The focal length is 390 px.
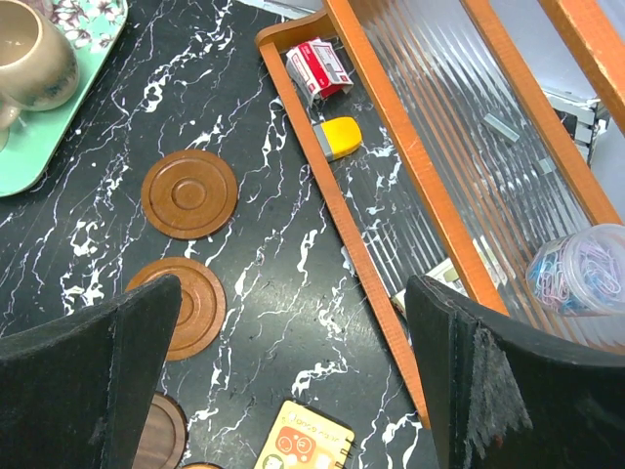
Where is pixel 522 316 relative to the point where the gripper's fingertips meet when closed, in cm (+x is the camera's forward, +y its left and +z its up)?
(14.5, -17.0, -4.3)

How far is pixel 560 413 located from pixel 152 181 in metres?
0.451

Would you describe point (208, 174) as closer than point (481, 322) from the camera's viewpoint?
No

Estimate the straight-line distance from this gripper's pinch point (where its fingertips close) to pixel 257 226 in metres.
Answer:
0.306

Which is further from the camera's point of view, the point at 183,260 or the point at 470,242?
the point at 183,260

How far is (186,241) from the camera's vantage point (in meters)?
0.437

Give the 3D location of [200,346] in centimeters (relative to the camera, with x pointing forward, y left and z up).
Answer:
(40.2, 11.8, -11.3)

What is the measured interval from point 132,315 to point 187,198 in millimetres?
357

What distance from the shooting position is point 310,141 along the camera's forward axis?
0.452 m

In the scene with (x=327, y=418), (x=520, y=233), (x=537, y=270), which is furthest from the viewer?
(x=327, y=418)

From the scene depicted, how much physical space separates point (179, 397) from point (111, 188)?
248 millimetres

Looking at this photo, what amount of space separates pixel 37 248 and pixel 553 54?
67.4 cm

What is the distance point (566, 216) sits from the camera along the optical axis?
30.6 centimetres

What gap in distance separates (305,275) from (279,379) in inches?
4.56

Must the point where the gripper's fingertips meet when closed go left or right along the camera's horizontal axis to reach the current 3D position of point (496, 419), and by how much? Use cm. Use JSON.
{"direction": "right", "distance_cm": 4.7}

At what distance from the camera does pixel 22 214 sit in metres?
0.431

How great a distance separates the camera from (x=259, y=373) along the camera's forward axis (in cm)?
40.9

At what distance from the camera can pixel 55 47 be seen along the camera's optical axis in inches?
15.64

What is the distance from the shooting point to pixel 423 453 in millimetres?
401

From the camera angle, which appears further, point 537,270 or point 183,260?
point 183,260

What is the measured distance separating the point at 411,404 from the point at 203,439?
0.221m

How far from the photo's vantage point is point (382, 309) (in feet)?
1.348

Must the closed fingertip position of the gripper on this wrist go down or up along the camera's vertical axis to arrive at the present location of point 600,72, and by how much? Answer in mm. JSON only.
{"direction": "up", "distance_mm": 95}

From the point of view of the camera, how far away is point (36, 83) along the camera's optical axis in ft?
1.305

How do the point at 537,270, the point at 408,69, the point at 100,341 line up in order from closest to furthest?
the point at 100,341 → the point at 537,270 → the point at 408,69

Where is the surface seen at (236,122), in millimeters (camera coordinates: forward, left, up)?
(479, 95, 144)

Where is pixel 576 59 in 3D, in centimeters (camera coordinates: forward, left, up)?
(18.8, -13.0, 8.9)
